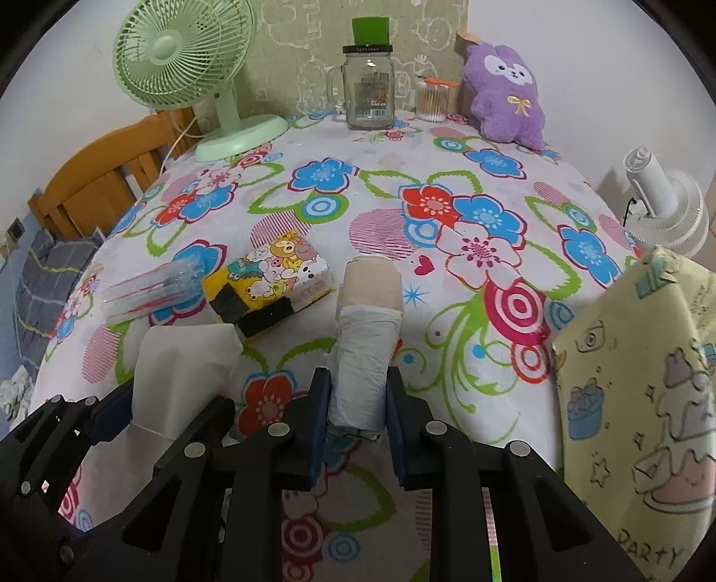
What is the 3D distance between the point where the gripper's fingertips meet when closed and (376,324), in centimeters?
3.0

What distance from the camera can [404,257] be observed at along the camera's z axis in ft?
0.625

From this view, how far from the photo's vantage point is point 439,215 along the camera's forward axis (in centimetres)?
21.7

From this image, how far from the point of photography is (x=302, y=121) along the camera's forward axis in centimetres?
40.8

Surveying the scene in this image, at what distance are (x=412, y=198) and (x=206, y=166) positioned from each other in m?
0.317

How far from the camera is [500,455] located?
0.221 ft

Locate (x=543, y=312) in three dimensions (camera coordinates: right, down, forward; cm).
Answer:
(12.9, 0.4, 15.7)

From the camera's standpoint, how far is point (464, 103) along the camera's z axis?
393mm

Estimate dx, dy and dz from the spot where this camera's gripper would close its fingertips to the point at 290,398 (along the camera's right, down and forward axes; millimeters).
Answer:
(-36, 12, 9)

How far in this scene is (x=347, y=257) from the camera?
194mm

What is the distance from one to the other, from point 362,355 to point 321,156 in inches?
11.13

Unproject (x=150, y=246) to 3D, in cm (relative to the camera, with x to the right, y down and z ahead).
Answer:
(-22.0, -6.4, 23.0)

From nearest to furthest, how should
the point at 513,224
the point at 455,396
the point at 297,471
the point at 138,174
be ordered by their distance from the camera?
the point at 297,471 < the point at 455,396 < the point at 513,224 < the point at 138,174

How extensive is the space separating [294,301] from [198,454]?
10.7cm

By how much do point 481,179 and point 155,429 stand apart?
0.340 m

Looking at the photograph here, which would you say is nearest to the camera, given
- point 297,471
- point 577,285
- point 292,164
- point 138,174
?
point 297,471

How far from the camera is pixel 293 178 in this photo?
27.1 cm

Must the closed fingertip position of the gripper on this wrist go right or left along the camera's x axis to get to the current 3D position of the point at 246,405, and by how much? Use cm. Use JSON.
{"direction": "left", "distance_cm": 6.1}

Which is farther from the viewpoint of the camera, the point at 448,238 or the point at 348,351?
the point at 448,238

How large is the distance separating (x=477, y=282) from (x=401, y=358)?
78mm

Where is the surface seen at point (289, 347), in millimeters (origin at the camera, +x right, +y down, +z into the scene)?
(-39, 23, 156)

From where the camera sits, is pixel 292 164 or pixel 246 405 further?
pixel 292 164

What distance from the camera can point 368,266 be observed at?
0.485 feet

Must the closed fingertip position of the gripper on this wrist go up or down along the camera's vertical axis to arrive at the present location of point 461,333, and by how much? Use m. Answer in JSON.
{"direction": "up", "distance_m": 0.021}

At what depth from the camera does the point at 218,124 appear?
1.461ft

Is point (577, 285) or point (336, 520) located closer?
point (336, 520)

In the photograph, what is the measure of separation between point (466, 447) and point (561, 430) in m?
0.101
